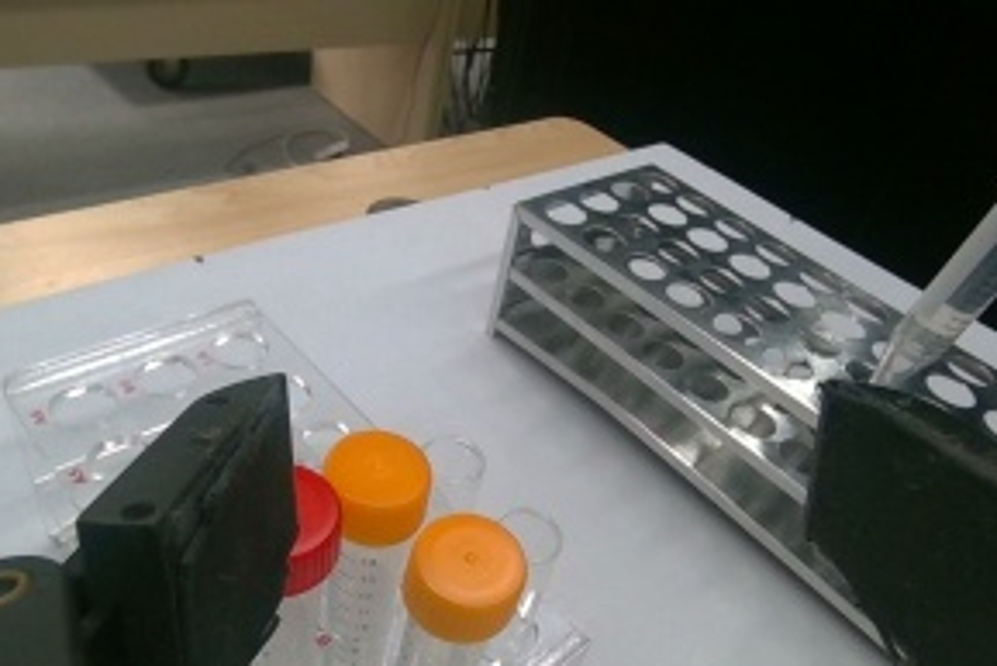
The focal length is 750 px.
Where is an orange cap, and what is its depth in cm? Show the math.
Position in the image: (467, 560)
Edge pixels: (444, 640), (485, 519)
Apparent span = sqrt((485 - 444)^2 + (640 - 519)^2) = 128 px
True span ≈ 2.2 cm
Distance = focal length * true span / apparent span = 750 * 2.2 / 128 = 12.9 cm
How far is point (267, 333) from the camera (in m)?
0.24
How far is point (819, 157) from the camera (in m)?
1.06
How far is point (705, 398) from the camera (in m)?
0.30
